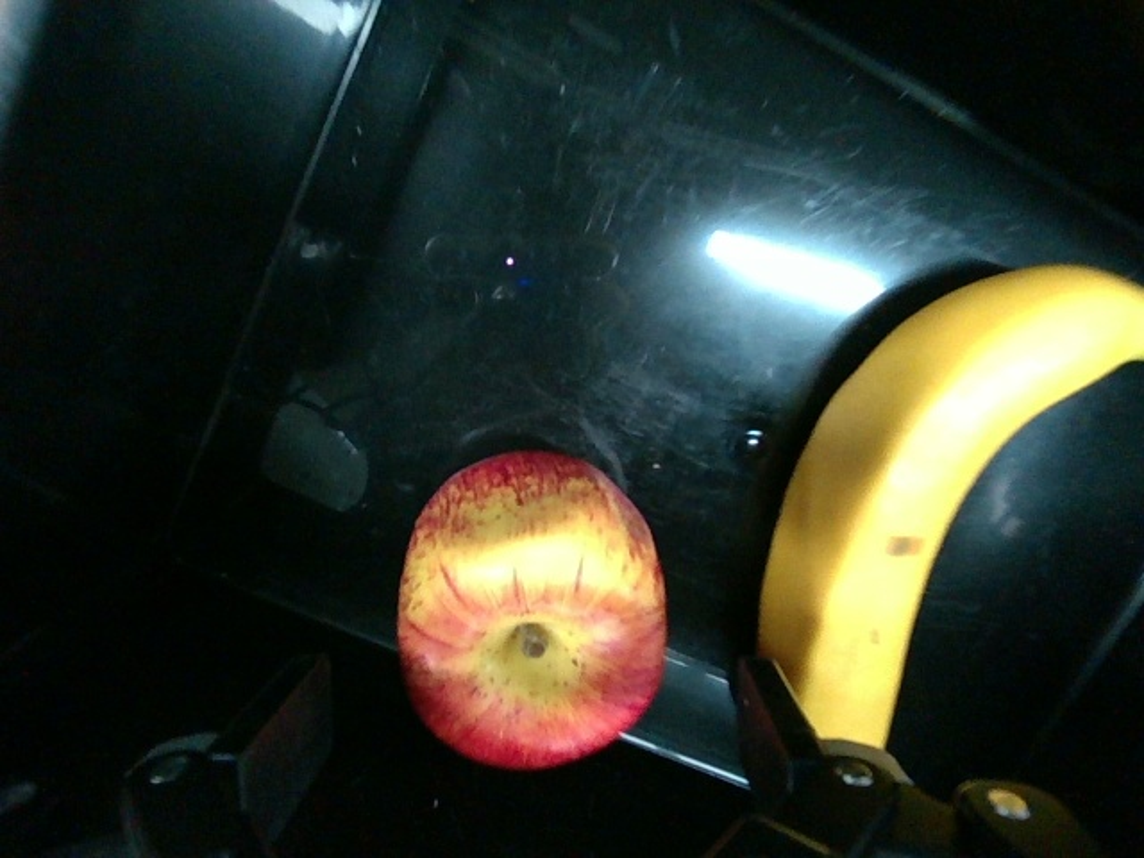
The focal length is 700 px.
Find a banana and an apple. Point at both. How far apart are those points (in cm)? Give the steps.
Banana: pixel (1010, 344), depth ≈ 17.1 cm
Apple: pixel (529, 597), depth ≈ 14.6 cm
Gap in the image plane ≈ 13.1 cm
Depth gap = 17.1 - 14.6 = 2.5 cm
Total distance = √(gap in the image plane² + depth gap²) = √(13.1² + 2.5²) = 13.3 cm
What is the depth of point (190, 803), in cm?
9.7
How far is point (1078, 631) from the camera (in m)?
0.238
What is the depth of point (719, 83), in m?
0.187
